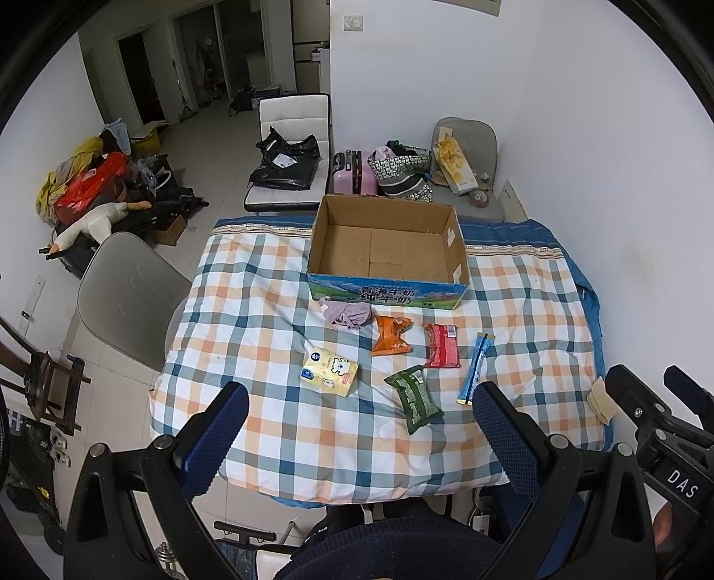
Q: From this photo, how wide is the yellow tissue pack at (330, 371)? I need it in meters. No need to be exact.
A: It's about 0.10 m across.
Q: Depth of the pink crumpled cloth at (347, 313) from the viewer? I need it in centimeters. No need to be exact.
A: It's roughly 58 cm from the lens.
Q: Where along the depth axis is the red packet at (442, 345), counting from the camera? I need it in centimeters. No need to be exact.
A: I'd say 56 cm.
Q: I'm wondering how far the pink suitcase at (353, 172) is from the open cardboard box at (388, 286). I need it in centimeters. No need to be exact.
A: About 99 cm.
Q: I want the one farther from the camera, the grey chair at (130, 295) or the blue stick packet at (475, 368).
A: The farther one is the grey chair.
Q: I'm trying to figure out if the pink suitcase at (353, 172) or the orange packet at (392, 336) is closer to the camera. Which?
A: That would be the orange packet.
